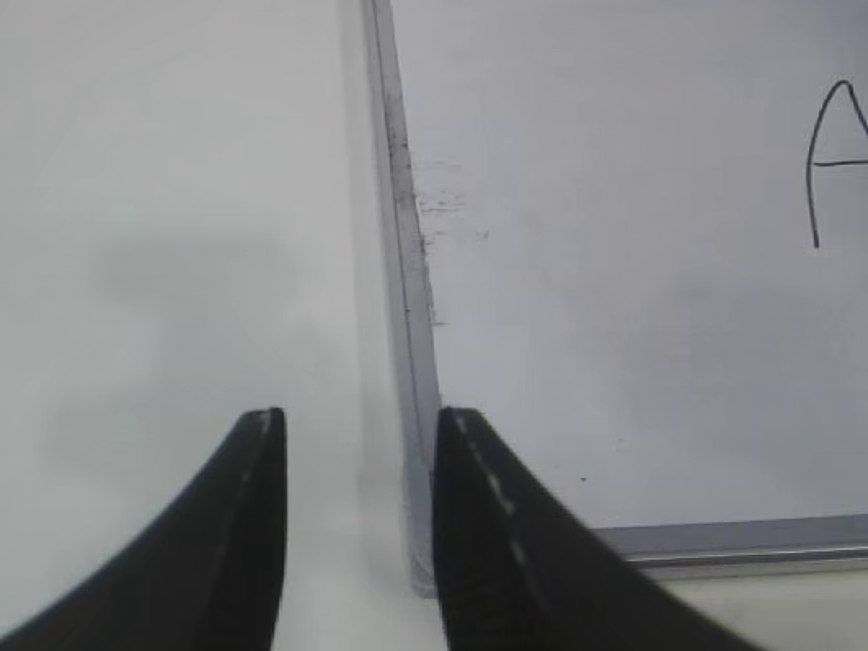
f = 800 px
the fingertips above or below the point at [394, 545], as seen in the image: Above.
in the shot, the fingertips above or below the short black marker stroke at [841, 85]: Below.
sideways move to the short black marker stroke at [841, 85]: Right 11 inches.
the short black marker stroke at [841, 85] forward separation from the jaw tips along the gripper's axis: 14 inches.
